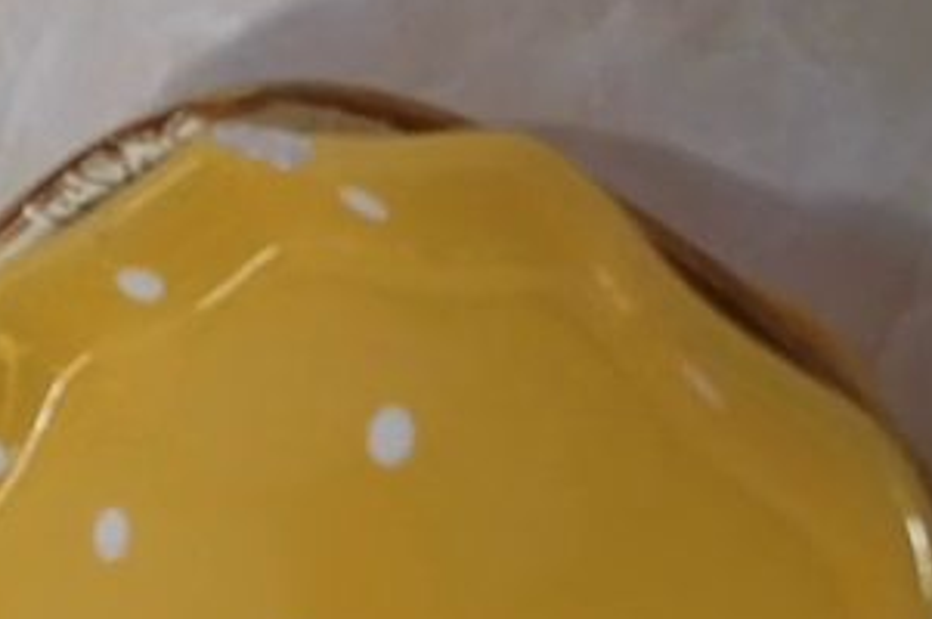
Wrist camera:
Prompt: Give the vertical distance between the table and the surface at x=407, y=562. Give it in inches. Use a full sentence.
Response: Relative to the table, the height of the surface at x=407, y=562 is 1.6 inches.

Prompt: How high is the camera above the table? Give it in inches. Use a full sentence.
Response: The lens's height over the table is 7.7 inches.

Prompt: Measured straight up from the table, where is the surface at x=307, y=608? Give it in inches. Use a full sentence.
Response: Relative to the table, the height of the surface at x=307, y=608 is 1.5 inches.

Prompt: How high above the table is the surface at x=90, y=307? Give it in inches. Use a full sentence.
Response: Measured up from the table, the surface at x=90, y=307 is at 1.6 inches.

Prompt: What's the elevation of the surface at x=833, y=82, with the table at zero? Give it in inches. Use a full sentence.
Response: The surface at x=833, y=82 is 0.0 inches above the table.

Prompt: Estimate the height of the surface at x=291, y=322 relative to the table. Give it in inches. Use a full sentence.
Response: Measured up from the table, the surface at x=291, y=322 is at 1.5 inches.

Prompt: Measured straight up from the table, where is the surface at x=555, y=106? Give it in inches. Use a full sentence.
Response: The surface at x=555, y=106 is 0.0 inches above the table.

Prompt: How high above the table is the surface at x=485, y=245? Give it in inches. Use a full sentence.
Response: The surface at x=485, y=245 is 1.8 inches above the table.

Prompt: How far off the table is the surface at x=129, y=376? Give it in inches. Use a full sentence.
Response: Relative to the table, the height of the surface at x=129, y=376 is 1.4 inches.

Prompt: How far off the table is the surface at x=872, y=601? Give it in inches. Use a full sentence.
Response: The surface at x=872, y=601 is 2.1 inches above the table.

